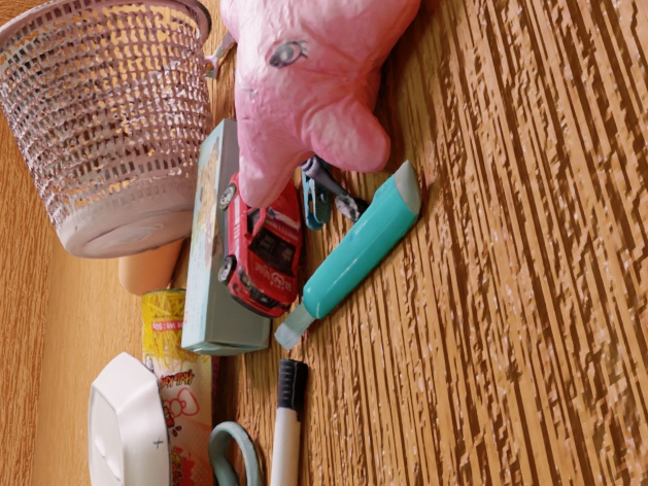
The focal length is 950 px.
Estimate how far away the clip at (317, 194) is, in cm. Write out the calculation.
Edges: (312, 156), (318, 230)
True size parallel to the image plane ~ 4.8 cm
Size in the image = sqrt((318 - 312)**2 + (230 - 156)**2) = 74 px
Depth = focal length * true size / size in the image = 950 * 4.8 / 74 = 61.6 cm
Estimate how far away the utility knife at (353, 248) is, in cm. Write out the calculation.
Edges: (418, 177), (287, 349)
True size parallel to the image plane ~ 12.6 cm
Size in the image = sqrt((418 - 287)**2 + (349 - 177)**2) = 216 px
Depth = focal length * true size / size in the image = 950 * 12.6 / 216 = 55.4 cm
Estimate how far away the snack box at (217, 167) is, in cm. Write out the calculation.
Edges: (235, 121), (217, 356)
True size parallel to the image plane ~ 18.1 cm
Size in the image = sqrt((235 - 217)**2 + (356 - 121)**2) = 236 px
Depth = focal length * true size / size in the image = 950 * 18.1 / 236 = 72.9 cm
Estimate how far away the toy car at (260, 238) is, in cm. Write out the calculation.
Edges: (287, 185), (284, 314)
True size parallel to the image plane ~ 8.7 cm
Size in the image = sqrt((287 - 284)**2 + (314 - 185)**2) = 129 px
Depth = focal length * true size / size in the image = 950 * 8.7 / 129 = 64.1 cm
